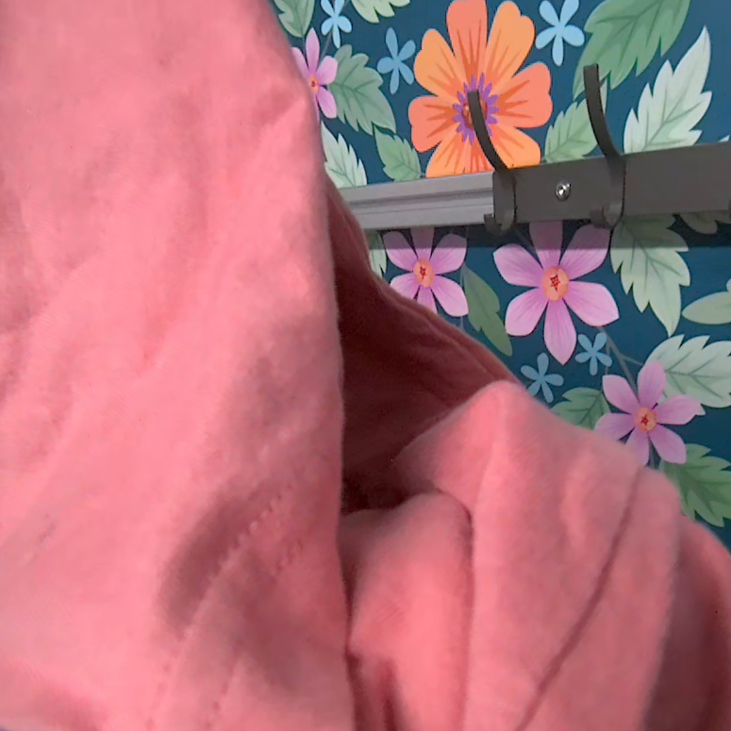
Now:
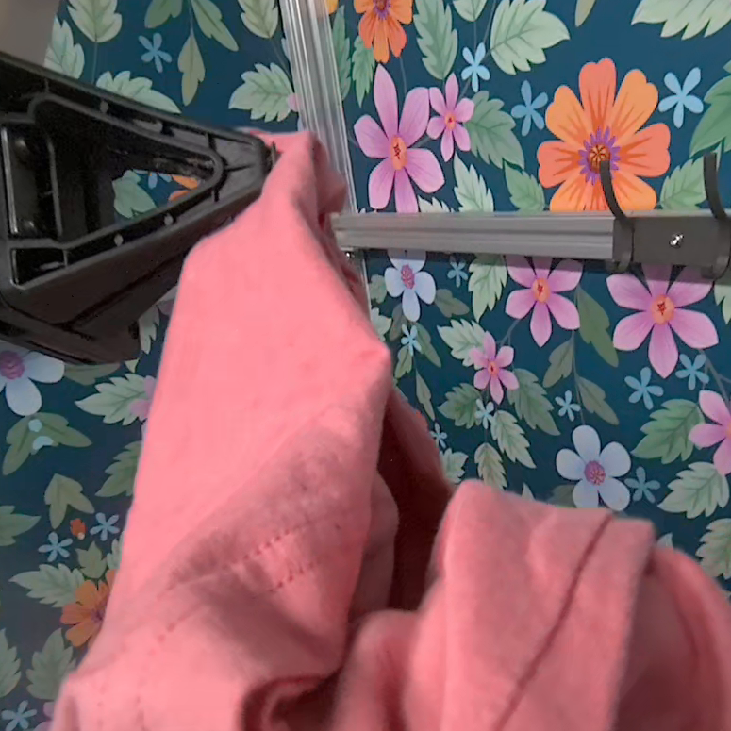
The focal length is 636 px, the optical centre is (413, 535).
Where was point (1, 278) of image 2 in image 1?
out of view
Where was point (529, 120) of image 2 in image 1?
[397, 74]
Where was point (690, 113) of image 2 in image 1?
[571, 47]
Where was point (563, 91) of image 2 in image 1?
[431, 35]
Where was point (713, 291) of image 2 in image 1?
[609, 257]
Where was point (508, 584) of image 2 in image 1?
moved
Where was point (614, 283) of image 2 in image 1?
[501, 257]
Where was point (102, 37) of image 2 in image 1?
out of view
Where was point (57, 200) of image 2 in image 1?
out of view
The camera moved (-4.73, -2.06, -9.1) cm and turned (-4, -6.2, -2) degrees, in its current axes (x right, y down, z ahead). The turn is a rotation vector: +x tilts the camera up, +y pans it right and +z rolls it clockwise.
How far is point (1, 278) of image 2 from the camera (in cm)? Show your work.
Same point in image 1: out of view, so can't triangulate
Estimated depth ≈ 17.7 cm
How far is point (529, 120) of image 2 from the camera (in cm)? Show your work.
Same point in image 1: (397, 74)
Lens distortion: small, but non-square pixels can throw off triangulation
Estimated depth ≈ 53.0 cm
